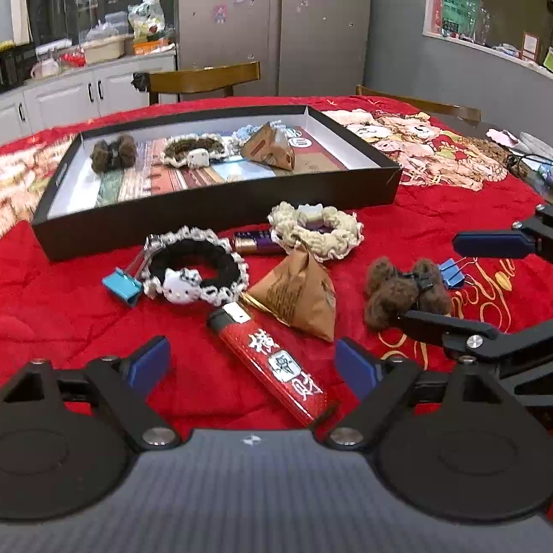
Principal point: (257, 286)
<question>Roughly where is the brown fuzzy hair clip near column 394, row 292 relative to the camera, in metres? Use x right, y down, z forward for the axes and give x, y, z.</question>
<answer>(0.080, 0.014, 0.169)</answer>
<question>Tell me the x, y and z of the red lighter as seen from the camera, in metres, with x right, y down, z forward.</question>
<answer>(0.012, 0.051, 0.150)</answer>
